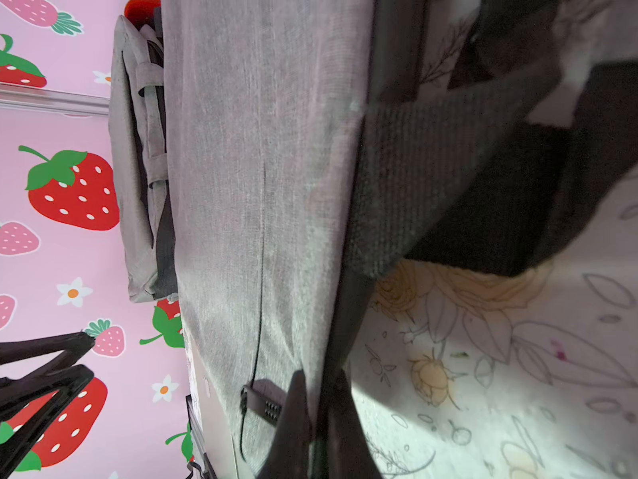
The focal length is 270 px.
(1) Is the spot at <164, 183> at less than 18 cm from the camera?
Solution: No
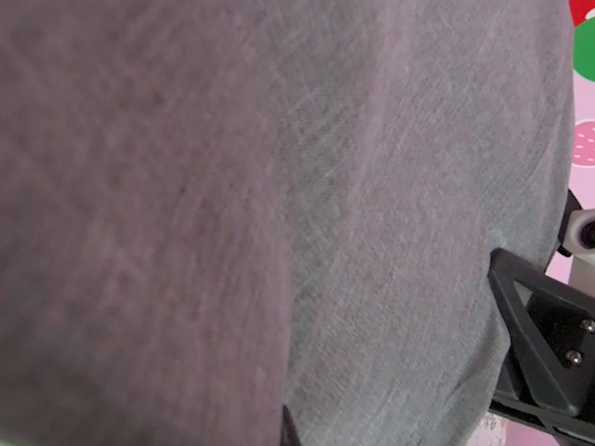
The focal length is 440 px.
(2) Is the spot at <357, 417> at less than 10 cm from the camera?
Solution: No
